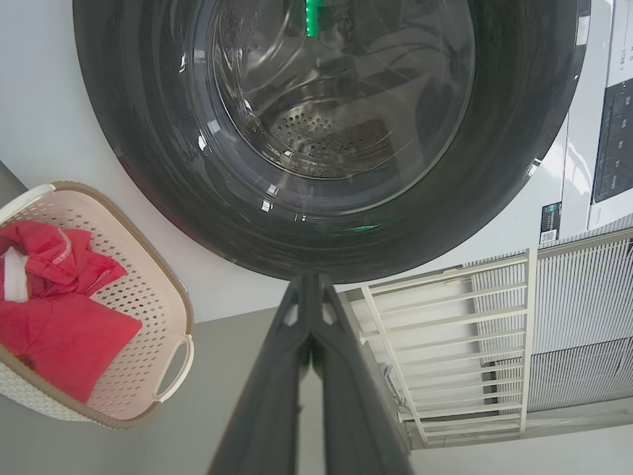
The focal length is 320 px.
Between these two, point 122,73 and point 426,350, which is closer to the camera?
point 122,73

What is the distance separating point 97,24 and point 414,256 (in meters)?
0.447

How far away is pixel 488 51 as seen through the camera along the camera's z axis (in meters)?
0.314

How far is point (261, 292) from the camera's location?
0.513m

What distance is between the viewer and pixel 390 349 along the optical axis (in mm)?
1842

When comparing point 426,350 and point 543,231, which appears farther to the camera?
point 426,350

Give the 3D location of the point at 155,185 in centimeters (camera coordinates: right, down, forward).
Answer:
(-20.0, -6.5, 39.5)

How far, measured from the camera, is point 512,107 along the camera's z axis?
12.89 inches

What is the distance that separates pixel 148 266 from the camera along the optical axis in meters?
0.493

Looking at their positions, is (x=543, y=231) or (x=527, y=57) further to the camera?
(x=543, y=231)

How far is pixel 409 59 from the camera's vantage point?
0.363 meters

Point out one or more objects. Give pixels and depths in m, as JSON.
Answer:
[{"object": "white railing", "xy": [454, 344], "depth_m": 1.791}, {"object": "door", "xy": [520, 165], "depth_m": 0.340}]

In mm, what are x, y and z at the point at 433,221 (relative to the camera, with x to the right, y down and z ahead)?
(151, -20, 417)

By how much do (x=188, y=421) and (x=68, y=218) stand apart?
1.663ft

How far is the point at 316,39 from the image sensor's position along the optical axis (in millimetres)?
370

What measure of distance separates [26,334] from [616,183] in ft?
2.280

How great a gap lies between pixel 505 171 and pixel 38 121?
1.928ft

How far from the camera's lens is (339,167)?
445 mm
